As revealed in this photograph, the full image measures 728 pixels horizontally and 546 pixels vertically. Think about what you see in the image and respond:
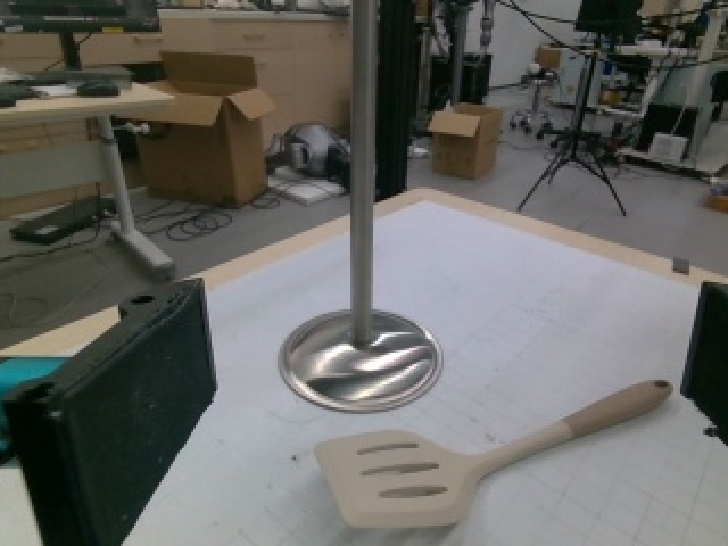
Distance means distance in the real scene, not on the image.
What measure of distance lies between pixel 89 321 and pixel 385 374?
0.304 meters

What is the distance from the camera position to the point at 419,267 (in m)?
0.616

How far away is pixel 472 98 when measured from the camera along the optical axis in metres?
3.672

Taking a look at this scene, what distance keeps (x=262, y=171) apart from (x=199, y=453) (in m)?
2.297

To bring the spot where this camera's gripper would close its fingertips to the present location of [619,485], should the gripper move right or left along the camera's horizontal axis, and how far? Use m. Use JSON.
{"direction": "right", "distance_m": 0.163}

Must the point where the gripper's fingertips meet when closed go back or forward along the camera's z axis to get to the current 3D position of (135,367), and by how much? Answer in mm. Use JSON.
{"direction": "back", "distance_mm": 40}

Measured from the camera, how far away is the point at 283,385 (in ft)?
1.394

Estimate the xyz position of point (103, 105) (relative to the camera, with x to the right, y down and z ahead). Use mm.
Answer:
(-740, -477, 1455)

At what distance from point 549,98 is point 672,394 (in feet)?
13.561

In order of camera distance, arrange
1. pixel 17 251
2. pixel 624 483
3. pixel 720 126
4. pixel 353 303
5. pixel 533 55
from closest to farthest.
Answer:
1. pixel 624 483
2. pixel 353 303
3. pixel 17 251
4. pixel 720 126
5. pixel 533 55

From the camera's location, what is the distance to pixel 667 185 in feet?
9.732

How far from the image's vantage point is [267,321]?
50.6 centimetres

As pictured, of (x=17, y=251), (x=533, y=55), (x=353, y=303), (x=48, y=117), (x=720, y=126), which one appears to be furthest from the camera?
(x=533, y=55)

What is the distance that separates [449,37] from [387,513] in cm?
373.7

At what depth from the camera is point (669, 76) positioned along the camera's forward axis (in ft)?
10.409

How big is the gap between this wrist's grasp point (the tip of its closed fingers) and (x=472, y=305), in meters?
0.440

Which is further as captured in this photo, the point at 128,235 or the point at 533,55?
the point at 533,55

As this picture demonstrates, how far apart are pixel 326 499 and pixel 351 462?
31 mm

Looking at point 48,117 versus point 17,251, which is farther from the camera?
point 17,251

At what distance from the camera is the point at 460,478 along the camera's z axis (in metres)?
0.326

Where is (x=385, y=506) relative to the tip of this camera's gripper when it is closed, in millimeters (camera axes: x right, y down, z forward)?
(-4, 131, 180)

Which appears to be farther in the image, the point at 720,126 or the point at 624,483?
the point at 720,126

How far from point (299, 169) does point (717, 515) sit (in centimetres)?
258.9

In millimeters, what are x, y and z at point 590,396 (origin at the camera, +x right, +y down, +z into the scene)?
(196, 107, 413)

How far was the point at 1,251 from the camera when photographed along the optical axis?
6.453ft

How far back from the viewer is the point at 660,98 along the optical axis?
3.221 metres

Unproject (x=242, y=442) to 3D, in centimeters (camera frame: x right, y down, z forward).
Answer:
(-8.9, 12.5, 36.9)
